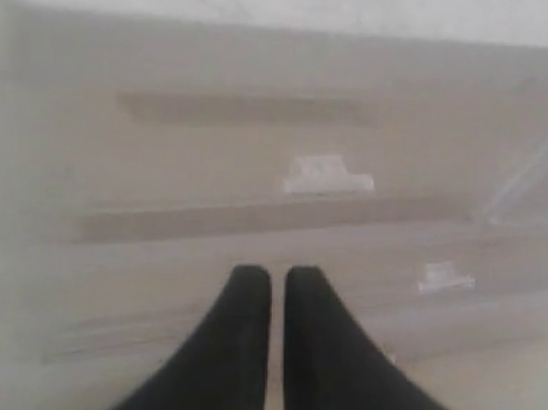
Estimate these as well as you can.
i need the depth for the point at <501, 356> 41.7 centimeters
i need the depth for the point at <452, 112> 19.4 centimeters
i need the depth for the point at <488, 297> 33.7 centimeters
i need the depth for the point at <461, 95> 17.4 centimeters
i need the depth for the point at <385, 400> 7.6 centimeters
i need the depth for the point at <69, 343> 24.7 centimeters
